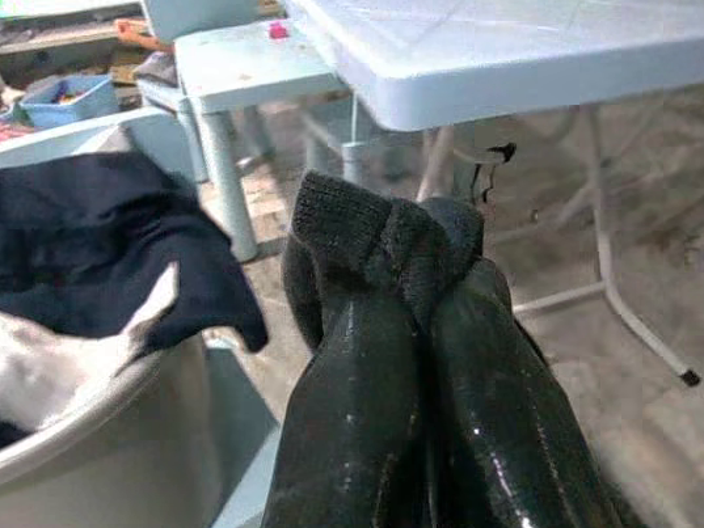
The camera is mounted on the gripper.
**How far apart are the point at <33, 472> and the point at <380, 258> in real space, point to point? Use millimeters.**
380 millimeters

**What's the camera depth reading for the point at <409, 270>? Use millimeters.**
79 millimeters

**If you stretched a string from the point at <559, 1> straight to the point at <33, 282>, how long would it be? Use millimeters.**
533 millimeters

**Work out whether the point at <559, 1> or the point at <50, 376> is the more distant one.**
The point at <559, 1>

